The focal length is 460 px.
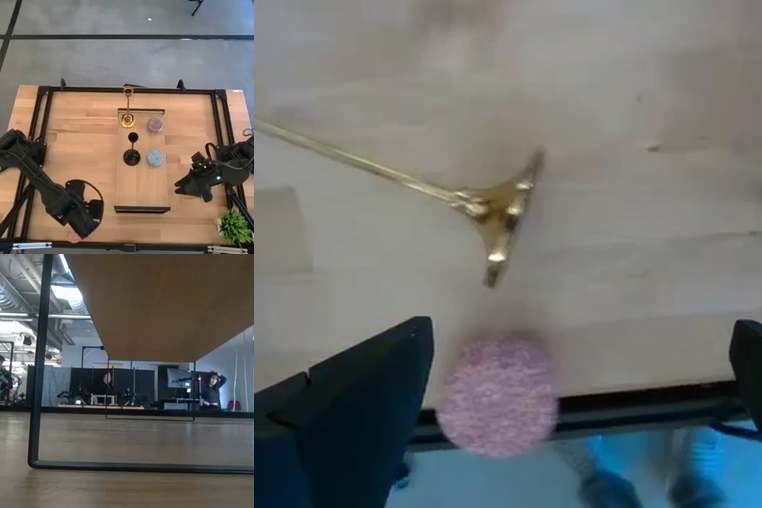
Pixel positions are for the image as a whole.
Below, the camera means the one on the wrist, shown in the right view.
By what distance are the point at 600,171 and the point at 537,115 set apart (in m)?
0.044

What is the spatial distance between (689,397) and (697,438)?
35 mm

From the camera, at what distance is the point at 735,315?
26.2cm

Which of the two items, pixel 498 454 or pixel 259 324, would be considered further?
pixel 259 324

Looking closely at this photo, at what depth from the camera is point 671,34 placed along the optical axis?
0.219 m

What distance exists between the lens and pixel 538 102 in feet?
0.754

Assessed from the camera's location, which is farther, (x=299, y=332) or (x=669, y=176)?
(x=299, y=332)

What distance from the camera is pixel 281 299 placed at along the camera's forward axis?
0.264 meters

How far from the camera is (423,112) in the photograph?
0.762ft

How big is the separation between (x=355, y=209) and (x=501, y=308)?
96 mm

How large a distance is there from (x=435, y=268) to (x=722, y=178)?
16.4 cm

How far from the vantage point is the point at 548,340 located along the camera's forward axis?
0.269 m

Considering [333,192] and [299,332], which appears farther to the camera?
[299,332]

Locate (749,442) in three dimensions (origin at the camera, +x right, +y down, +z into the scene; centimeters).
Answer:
(15.8, 12.3, 28.5)

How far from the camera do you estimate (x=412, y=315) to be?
0.871 ft

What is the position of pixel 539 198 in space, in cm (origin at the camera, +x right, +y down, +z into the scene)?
(1.7, -3.0, 24.4)

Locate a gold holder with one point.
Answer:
(493, 213)

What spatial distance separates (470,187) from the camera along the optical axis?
0.797 feet
